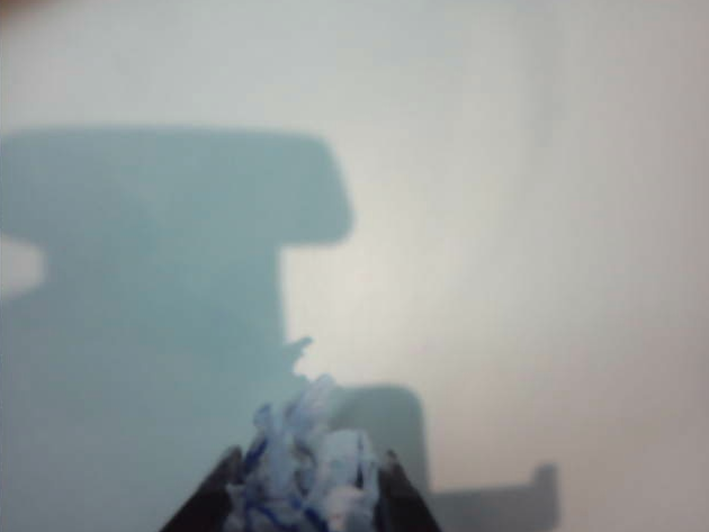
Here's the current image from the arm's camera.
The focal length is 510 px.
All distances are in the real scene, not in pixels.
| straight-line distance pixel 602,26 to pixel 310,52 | 75 millimetres |
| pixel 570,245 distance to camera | 134 millimetres |
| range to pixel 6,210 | 117 millimetres |
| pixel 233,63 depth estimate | 120 millimetres |
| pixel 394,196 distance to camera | 127 millimetres |
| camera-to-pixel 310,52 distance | 121 millimetres |
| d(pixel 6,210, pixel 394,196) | 89 millimetres |
